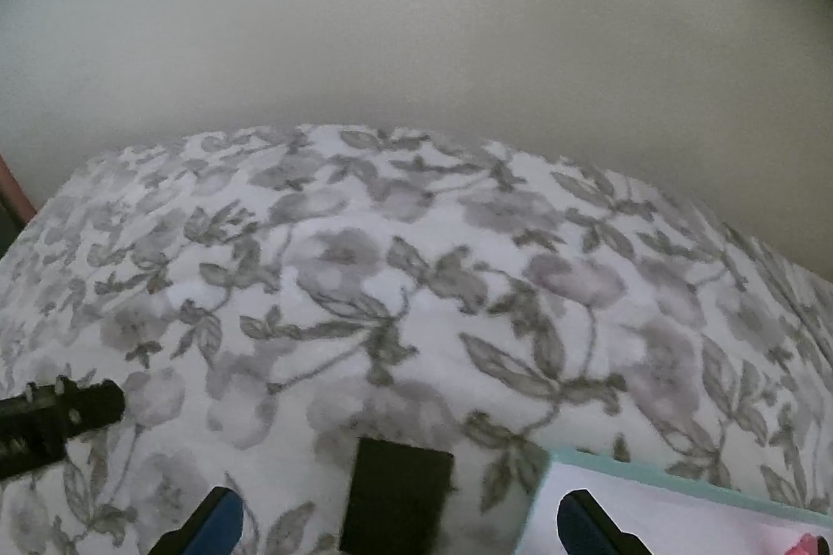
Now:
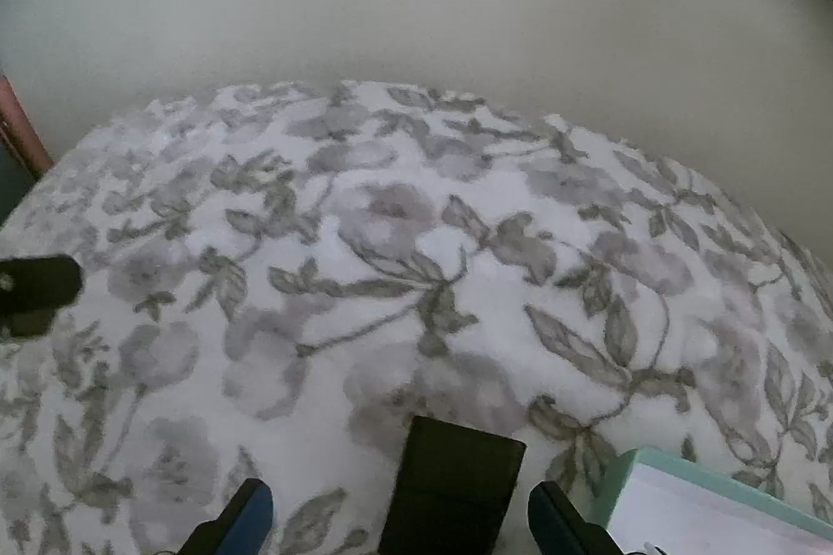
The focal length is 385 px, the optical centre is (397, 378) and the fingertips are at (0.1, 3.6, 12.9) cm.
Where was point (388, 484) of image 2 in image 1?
[345, 495]
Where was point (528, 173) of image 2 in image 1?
[467, 206]
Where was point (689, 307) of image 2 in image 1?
[620, 316]
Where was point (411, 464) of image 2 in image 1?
[360, 477]
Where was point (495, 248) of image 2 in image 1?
[431, 285]
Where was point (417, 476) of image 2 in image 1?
[366, 486]
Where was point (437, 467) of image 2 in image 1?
[382, 478]
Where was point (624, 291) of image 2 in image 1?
[552, 310]
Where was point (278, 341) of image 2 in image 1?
[251, 381]
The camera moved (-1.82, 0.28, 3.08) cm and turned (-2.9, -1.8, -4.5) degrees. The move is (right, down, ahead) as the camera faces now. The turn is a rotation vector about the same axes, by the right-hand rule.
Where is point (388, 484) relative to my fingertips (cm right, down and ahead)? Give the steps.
Same point in image 1: (345, 495)
Lens distortion: small
Without the rotation = (345, 495) rotated by (2.9, 1.8, 4.5) degrees = (350, 470)
Parallax in x = 350 − 388 = -38 px
Pixels from centre = 350 − 397 = -47 px
Depth = (focal length × move right − pixels from centre × move ahead) / parallax = (385 × (-1.82) − (-47) × 3.08) / (-38) = (-700.7 − (-144.76)) / (-38) = -555.94 / (-38) = 14.6 cm
Right of the camera = (x − centre x) × depth / focal length = (388 − 397) × 14.6 / 385 = -0.3 cm
Down from the camera = (y − centre y) × depth / focal length = (484 − 378) × 14.6 / 385 = 4.0 cm
Offset = (right, down, depth) − fingertips = (-0.3, 4.0, 14.6) − (0.1, 3.6, 12.9) = (-0.4, 0.4, 1.7) cm
Would the fingertips close on that exact spot? maybe
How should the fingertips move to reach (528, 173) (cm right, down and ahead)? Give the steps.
Same point in image 1: (467, 206)
Lens distortion: too large to triangulate
Depth ≈ 22.1 cm
Right of the camera ≈ 8.8 cm
Down from the camera ≈ -13.8 cm
Offset = (right, down, depth) − fingertips = (8.8, -13.8, 22.1) − (0.1, 3.6, 12.9) = (8.7, -17.4, 9.2) cm
Would the fingertips close on that exact spot? no
